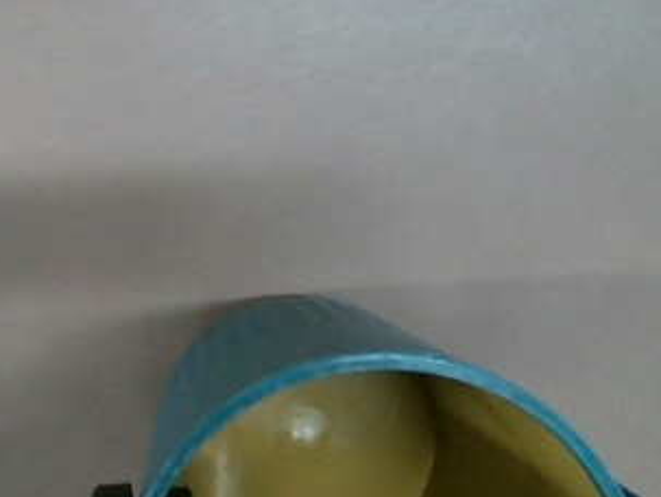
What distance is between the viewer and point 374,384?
0.21 meters

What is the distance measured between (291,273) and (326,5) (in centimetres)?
7.0

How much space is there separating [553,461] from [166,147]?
0.388ft

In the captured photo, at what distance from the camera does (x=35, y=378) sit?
0.22 metres

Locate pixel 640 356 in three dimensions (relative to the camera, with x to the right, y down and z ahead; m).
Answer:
(0.081, 0.029, 0.241)

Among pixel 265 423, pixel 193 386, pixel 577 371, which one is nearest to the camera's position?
pixel 193 386

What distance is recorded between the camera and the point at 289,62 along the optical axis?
0.22 m

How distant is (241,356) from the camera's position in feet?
0.53

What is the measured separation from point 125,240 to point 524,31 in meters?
0.12

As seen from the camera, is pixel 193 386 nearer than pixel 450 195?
Yes

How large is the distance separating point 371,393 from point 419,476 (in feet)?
0.08

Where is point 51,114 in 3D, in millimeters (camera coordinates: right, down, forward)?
(-72, -35, 210)

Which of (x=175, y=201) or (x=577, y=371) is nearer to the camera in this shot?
(x=175, y=201)

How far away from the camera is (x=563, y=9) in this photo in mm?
222

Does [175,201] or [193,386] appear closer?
[193,386]

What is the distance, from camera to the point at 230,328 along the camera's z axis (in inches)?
8.10

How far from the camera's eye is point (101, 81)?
0.691ft

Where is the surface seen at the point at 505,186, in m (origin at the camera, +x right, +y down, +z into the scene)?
(0.044, -0.016, 0.228)

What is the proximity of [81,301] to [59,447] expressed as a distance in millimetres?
42

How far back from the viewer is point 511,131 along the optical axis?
22.6 centimetres

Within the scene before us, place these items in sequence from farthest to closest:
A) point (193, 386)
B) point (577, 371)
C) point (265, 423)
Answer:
point (577, 371), point (265, 423), point (193, 386)

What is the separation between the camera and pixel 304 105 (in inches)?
8.59

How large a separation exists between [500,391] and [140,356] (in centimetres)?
11.4
